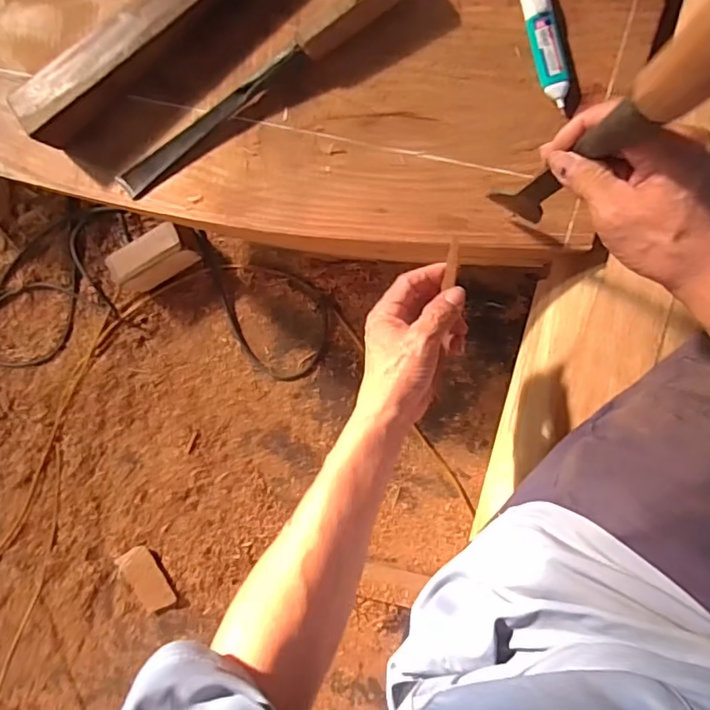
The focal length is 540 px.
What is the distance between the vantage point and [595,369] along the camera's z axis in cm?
50.1

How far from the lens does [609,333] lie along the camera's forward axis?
0.495 metres

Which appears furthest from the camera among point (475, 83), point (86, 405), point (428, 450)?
point (86, 405)

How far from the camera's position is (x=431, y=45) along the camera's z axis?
1.632 feet

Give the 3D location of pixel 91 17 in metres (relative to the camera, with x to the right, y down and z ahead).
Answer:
(-0.270, -0.347, 0.562)

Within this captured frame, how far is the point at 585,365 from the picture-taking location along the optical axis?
0.507 metres

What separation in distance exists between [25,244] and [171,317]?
290 millimetres

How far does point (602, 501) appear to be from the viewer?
363mm

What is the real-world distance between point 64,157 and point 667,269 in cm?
57.5

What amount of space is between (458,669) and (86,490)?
0.845 m

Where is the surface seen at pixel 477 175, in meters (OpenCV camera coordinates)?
(0.116, -0.169, 0.497)

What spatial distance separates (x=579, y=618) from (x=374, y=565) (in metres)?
0.622

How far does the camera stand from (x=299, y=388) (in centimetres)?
91.7

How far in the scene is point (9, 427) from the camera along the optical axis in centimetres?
100.4

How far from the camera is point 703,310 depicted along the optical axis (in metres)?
0.287

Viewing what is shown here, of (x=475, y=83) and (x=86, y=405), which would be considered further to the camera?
(x=86, y=405)

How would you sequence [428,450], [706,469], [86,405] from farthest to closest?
[86,405], [428,450], [706,469]

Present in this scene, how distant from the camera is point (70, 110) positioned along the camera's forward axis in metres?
0.542

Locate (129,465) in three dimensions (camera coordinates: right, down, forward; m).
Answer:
(-0.395, 0.194, 0.980)

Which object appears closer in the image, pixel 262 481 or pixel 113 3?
pixel 113 3

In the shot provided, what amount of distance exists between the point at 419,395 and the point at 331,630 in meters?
0.179

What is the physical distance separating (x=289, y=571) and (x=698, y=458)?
0.940 ft

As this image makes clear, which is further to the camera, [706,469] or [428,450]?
[428,450]
